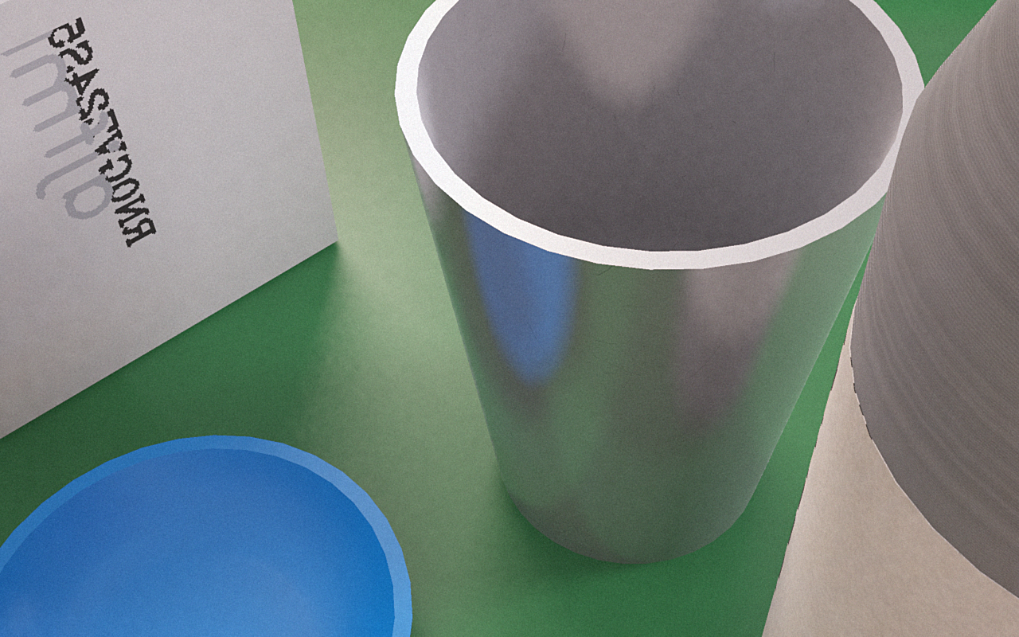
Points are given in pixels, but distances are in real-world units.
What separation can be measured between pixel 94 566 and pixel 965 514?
0.175 metres

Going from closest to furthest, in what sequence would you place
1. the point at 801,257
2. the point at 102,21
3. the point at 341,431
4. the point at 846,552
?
1. the point at 846,552
2. the point at 801,257
3. the point at 102,21
4. the point at 341,431

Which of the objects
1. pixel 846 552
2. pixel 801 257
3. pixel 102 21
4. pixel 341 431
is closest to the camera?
pixel 846 552

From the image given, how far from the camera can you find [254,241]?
27.4 centimetres

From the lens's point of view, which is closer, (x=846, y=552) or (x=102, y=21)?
(x=846, y=552)

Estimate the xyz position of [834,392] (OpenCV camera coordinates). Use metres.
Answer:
(0.034, 0.008, 0.132)

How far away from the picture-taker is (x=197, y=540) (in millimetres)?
239

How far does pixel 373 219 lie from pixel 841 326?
10.9 centimetres

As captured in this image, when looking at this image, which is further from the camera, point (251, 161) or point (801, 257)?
point (251, 161)

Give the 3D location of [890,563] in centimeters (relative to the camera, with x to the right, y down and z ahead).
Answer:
(3.6, 2.3, 12.0)

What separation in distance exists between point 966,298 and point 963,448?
0.014 meters

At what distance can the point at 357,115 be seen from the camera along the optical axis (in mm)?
321

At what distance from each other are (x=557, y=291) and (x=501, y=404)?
0.046m

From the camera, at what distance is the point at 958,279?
0.096 meters

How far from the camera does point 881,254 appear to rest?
0.112 metres

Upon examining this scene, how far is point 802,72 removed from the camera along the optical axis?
0.206 m

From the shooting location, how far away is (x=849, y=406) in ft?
0.402

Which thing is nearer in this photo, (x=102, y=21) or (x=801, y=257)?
(x=801, y=257)

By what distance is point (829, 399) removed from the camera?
0.136m

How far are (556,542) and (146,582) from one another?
7.7 centimetres

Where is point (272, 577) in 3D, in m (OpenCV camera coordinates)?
(-0.044, 0.048, 0.234)

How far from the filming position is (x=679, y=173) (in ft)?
0.767

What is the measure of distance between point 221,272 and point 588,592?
0.105 meters
